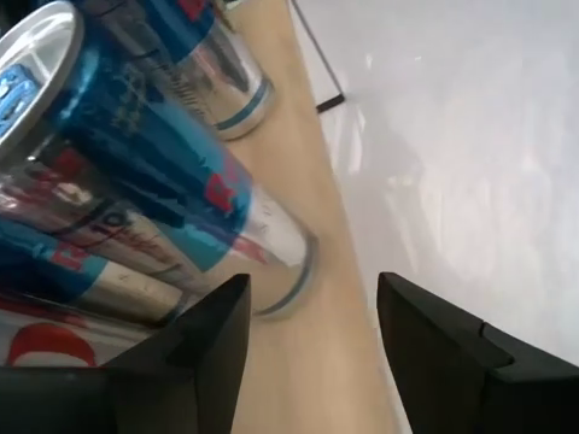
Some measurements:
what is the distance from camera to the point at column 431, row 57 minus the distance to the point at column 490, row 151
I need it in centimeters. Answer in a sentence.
The point at column 431, row 57 is 6.7 centimeters farther back.
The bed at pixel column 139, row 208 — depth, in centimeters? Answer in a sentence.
The camera can't see the bed from here.
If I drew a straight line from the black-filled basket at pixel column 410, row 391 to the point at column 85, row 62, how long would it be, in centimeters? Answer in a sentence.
I'd need a view that shows the black-filled basket, and this one doesn't.
